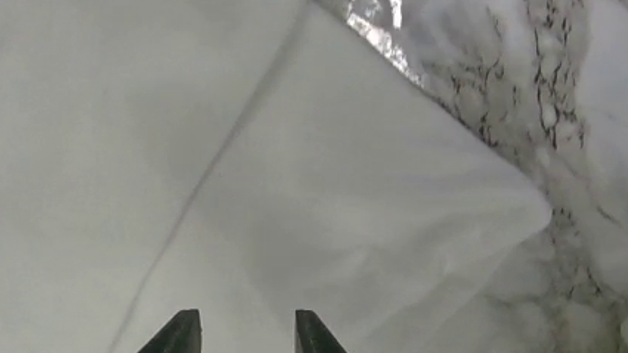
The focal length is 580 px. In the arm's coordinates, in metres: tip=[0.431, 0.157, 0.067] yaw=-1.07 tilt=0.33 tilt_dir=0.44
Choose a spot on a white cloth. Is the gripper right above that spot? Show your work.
White cloth: pixel (349, 206)
Spot straight below the gripper: (247, 233)
Offset right in the picture ≈ 0.033 m
Offset up in the picture ≈ 0.010 m
Picture right, in the arm's axes = (cos(yaw), sin(yaw)) = (cos(-1.07), sin(-1.07)) = (0.480, -0.877)
Picture up, in the arm's axes = (-sin(yaw), cos(yaw)) = (0.877, 0.480)
Move = offset right · picture right + offset up · picture up = 0.033 · (0.480, -0.877) + 0.010 · (0.877, 0.480) = (0.025, -0.024) m
Goal = tip + move = (0.431, 0.157) + (0.025, -0.024) = (0.456, 0.133) m
Distance to move = √(0.025² + (-0.024)²) = 0.035 m
Lined up (within 0.02 m)? 0.035 ≥ 0.02, so no
